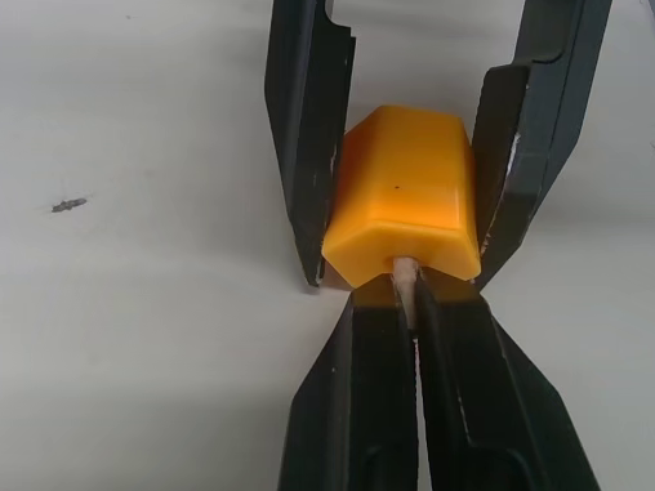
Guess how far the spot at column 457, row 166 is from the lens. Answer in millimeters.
95 mm
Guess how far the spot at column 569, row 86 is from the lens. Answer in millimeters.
87 mm
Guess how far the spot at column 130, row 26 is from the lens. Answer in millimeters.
150 mm
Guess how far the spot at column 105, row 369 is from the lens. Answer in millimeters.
107 mm
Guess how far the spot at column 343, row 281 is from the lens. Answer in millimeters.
115 mm
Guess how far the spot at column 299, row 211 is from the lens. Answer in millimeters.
97 mm
